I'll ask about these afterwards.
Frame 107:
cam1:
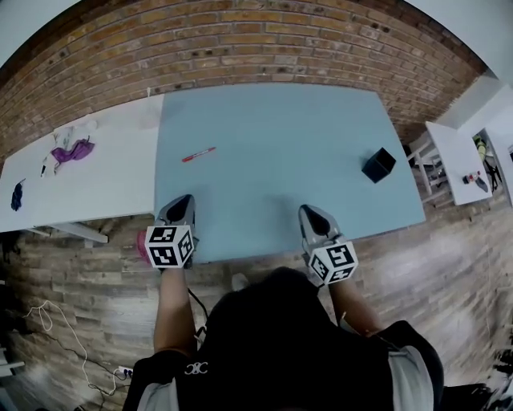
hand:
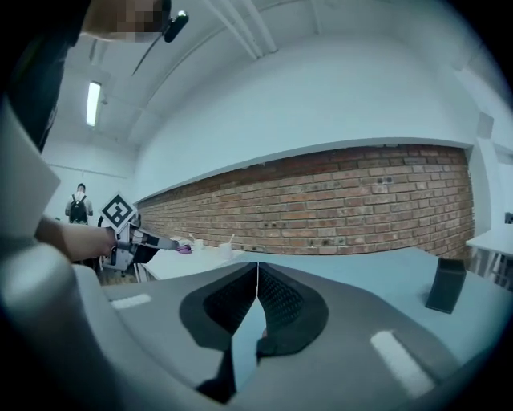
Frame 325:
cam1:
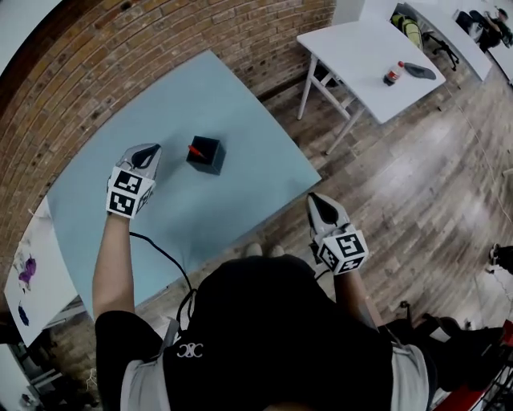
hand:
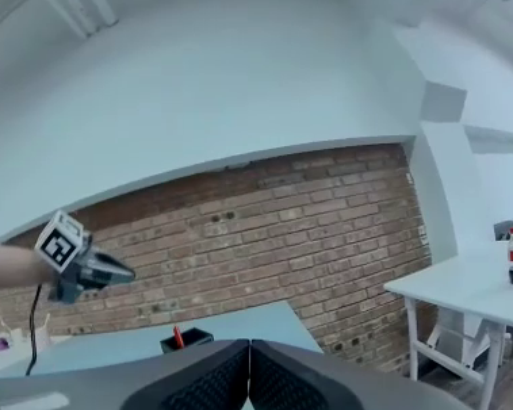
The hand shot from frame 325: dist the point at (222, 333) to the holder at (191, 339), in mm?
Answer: 303 mm
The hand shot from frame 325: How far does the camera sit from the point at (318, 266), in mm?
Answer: 888 mm
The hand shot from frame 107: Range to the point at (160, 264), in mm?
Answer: 582 mm
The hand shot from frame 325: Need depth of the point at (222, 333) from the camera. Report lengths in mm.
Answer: 584 mm
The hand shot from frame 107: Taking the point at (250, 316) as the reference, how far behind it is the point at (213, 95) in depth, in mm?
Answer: 764 mm
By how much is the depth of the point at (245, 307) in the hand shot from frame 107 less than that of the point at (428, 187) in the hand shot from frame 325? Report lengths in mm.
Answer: 820 mm
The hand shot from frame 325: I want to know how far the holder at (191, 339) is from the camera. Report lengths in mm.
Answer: 329 mm
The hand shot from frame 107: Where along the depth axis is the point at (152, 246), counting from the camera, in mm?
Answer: 200 mm
